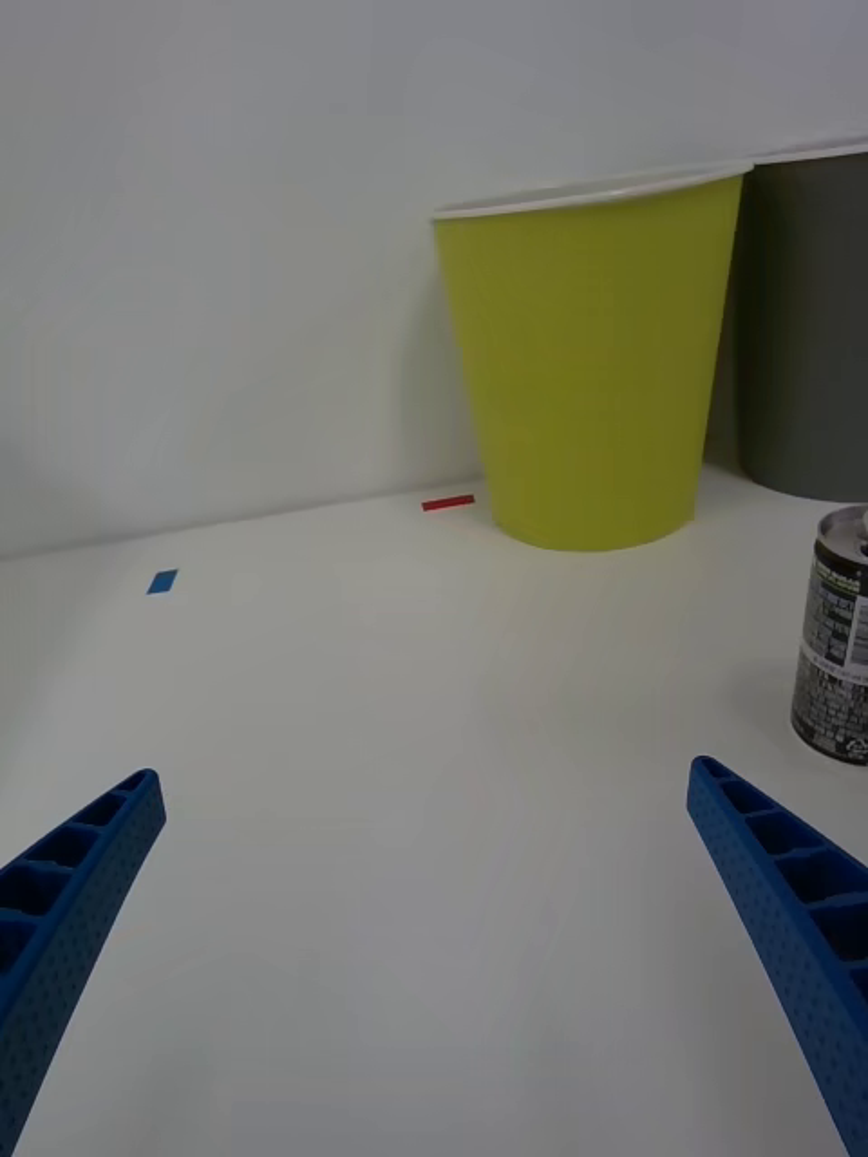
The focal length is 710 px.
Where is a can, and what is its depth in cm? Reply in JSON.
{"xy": [836, 635], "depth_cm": 28.3}
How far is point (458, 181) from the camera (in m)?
0.539
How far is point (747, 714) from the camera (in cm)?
34.5
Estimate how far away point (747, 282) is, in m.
0.499
